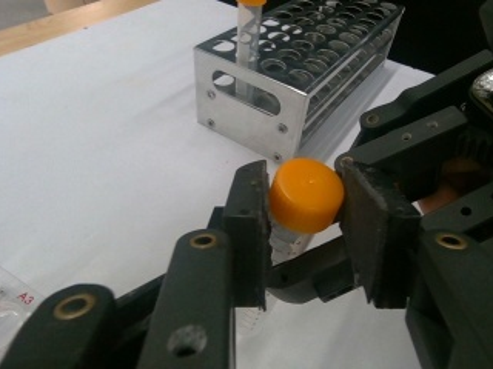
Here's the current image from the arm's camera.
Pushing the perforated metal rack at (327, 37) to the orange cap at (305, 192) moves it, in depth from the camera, closer
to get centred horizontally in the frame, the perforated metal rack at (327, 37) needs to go left.
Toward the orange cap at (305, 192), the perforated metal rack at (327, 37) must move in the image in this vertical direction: down.
